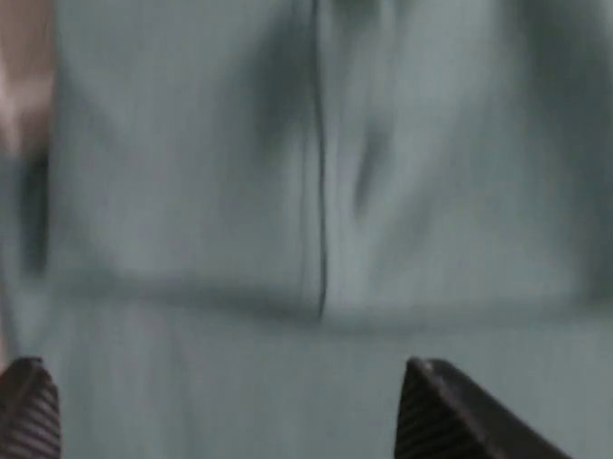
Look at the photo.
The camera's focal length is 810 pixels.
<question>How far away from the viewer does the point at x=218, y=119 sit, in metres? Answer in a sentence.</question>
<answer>I'd say 0.169 metres.</answer>
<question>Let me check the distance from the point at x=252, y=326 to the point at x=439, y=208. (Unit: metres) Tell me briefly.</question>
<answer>approx 0.048 metres</answer>
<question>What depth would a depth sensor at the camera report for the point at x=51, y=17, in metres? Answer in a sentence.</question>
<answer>It's 0.173 metres away.</answer>
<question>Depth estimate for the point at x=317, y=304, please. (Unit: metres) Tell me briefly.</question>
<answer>Maybe 0.176 metres.</answer>
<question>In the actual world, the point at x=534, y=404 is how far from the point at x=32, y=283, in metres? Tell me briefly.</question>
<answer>Roughly 0.112 metres in a straight line.</answer>
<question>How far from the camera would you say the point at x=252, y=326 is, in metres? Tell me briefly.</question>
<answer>Approximately 0.176 metres.</answer>
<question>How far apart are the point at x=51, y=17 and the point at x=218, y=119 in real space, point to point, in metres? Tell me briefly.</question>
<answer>Approximately 0.045 metres.</answer>
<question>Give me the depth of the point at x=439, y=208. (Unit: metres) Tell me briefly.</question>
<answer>0.181 metres from the camera.</answer>
